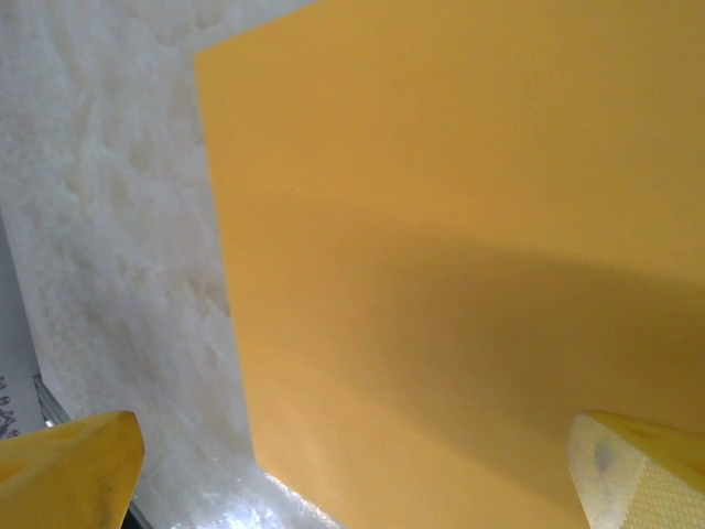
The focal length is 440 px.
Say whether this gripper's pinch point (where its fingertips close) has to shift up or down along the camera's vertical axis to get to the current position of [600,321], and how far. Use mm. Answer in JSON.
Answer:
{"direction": "up", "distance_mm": 24}

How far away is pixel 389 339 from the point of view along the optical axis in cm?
14.1

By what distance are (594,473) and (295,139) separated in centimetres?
12.5

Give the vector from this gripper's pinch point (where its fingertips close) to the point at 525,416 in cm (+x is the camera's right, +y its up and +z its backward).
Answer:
(4.5, -0.4, -2.1)

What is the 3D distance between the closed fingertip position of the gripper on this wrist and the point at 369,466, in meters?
0.080

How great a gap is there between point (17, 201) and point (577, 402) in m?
0.542

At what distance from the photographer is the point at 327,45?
12.9 cm

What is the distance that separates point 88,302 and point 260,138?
0.286 meters

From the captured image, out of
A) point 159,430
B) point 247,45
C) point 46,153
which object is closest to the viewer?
point 247,45

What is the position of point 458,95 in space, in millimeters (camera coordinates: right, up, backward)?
(26, 43, -106)

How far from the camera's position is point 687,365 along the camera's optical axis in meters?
0.087

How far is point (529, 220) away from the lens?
4.00 inches

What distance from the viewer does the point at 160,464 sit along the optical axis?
0.335m

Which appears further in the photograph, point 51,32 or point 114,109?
point 51,32

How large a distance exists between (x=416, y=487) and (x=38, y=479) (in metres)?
0.117

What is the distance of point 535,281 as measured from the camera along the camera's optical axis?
0.104 meters

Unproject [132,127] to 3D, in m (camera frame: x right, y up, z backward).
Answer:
(-0.117, 0.075, -0.229)

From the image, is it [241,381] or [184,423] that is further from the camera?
[184,423]

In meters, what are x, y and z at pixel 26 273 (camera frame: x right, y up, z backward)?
(-0.385, -0.005, -0.506)

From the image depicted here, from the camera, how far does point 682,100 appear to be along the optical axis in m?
0.078

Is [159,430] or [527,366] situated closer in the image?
[527,366]

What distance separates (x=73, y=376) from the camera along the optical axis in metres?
0.470

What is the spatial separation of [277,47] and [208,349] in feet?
0.506

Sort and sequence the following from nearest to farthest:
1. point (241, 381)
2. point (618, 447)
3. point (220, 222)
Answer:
point (618, 447), point (220, 222), point (241, 381)

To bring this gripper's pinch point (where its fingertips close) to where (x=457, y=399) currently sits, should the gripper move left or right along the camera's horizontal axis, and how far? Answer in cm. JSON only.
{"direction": "right", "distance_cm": 3.0}

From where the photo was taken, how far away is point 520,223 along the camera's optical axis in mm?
103

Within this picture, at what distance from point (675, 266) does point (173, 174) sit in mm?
202
